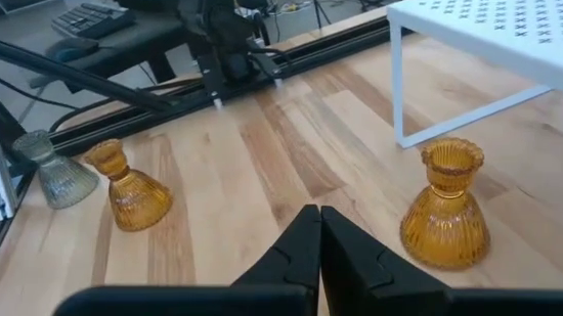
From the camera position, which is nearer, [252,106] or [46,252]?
[46,252]

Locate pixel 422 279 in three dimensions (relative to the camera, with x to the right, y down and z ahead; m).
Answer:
(0.026, 0.022, 0.059)

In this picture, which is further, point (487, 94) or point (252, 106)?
point (252, 106)

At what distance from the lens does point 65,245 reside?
1.229ft

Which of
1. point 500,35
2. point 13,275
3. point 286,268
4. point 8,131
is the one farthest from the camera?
point 8,131

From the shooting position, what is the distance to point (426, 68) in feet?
1.611

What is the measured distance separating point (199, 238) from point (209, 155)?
0.139m

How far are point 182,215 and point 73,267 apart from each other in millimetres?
121

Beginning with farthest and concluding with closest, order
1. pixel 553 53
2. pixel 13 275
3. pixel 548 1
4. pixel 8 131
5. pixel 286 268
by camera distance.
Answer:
pixel 8 131 → pixel 13 275 → pixel 548 1 → pixel 553 53 → pixel 286 268

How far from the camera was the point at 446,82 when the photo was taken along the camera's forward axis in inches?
17.71

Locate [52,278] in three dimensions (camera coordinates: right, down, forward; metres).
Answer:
(-0.234, 0.124, 0.340)

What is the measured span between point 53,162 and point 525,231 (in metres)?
0.517

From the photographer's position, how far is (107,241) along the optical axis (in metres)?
0.364

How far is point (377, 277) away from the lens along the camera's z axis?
60 mm

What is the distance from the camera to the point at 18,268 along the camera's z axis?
36.4cm

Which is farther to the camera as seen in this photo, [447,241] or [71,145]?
[71,145]

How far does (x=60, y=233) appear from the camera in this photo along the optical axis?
392 millimetres

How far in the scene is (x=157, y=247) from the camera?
13.37 inches

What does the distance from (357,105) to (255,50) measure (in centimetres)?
21.0

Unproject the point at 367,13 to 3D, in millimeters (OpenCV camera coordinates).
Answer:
(182, -303, 693)

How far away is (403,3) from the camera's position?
0.912ft

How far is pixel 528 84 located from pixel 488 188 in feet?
0.649

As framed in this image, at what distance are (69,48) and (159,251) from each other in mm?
612
